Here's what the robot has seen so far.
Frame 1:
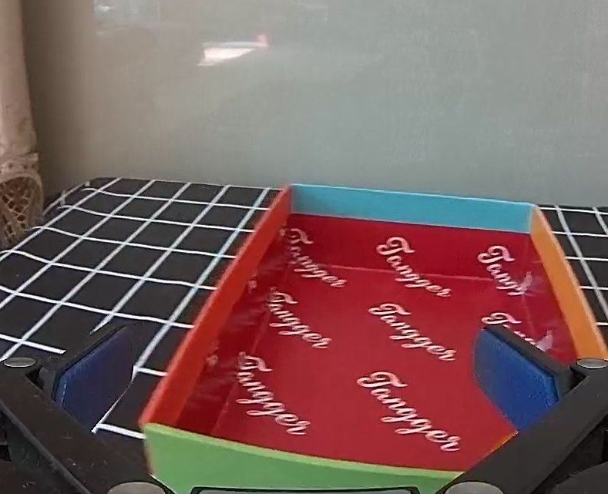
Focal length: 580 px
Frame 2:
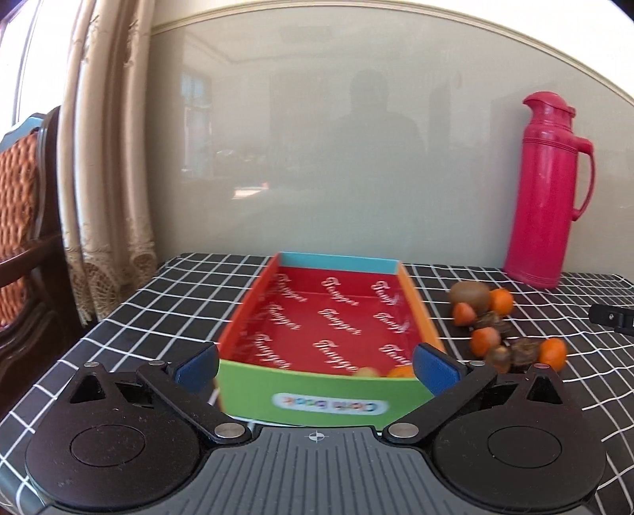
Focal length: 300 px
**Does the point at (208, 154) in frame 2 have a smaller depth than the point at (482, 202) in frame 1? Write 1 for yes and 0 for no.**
0

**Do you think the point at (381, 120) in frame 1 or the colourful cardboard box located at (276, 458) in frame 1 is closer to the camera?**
The colourful cardboard box located at (276, 458) in frame 1

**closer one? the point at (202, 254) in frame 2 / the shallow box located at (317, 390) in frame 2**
The shallow box located at (317, 390) in frame 2

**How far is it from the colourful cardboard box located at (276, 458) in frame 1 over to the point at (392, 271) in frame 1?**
0.241 m

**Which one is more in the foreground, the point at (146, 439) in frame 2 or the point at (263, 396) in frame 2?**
The point at (146, 439) in frame 2

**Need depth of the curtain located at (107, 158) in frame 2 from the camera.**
0.452 m

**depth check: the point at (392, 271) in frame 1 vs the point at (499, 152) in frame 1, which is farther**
The point at (499, 152) in frame 1

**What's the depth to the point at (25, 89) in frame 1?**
0.547 m

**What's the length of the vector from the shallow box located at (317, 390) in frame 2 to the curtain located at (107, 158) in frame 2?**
0.588 m

